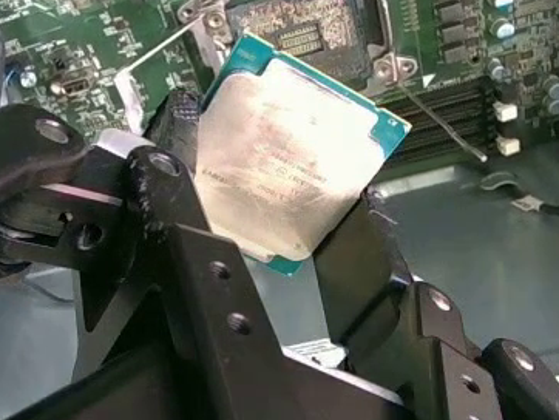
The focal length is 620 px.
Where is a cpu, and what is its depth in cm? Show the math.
Location: (301, 150)
Edge pixels: (207, 93), (351, 208)
Size in the image = √((351 − 207)² + (208 − 93)²) = 184 px
True size ≈ 4.4 cm
Distance from the camera = focal length × true size ÷ size in the image = 620 × 4.4 ÷ 184 = 14.8 cm
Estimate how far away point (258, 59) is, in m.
0.133
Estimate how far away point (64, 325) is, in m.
0.326
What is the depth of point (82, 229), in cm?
10.7
